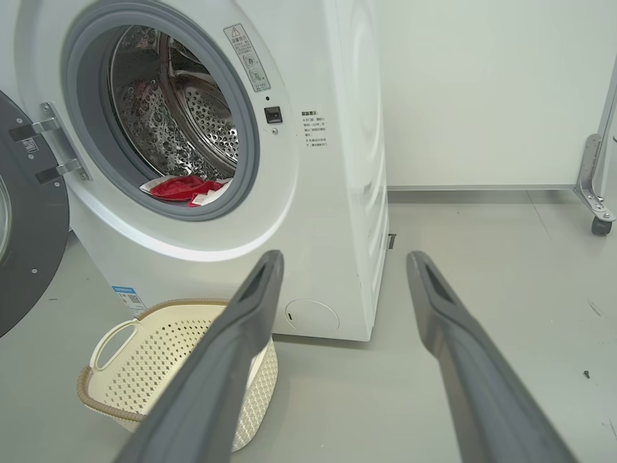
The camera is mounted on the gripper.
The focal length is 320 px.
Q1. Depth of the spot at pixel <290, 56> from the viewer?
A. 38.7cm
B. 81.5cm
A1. A

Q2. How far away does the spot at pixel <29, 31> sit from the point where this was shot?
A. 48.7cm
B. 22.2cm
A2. A

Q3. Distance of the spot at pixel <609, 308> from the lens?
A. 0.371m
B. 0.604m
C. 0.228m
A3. B

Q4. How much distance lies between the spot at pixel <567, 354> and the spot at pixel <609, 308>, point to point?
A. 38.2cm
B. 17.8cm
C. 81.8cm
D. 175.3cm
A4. B

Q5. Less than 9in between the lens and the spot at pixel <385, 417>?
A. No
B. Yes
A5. A

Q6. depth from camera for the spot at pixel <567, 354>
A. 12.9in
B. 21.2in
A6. B

